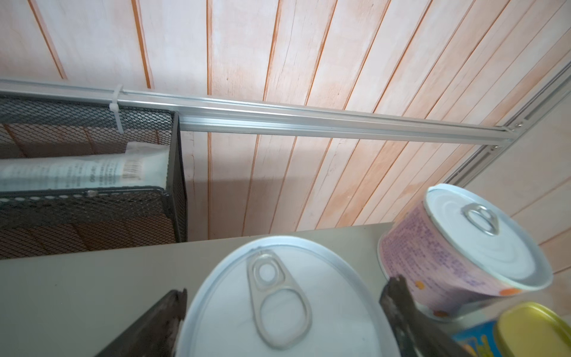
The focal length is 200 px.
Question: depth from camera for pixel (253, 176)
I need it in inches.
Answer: Its depth is about 14.8 in.

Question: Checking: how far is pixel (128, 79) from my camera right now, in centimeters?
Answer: The camera is 22.1 cm from pixel (128, 79).

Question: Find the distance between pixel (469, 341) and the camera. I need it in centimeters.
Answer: Roughly 11.1 cm from the viewpoint.

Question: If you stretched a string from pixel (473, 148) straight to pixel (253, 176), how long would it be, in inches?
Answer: Straight line: 23.7 in.

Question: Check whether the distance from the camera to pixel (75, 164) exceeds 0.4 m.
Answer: No.

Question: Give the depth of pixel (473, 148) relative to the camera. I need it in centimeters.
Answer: The camera is 54.0 cm from pixel (473, 148).

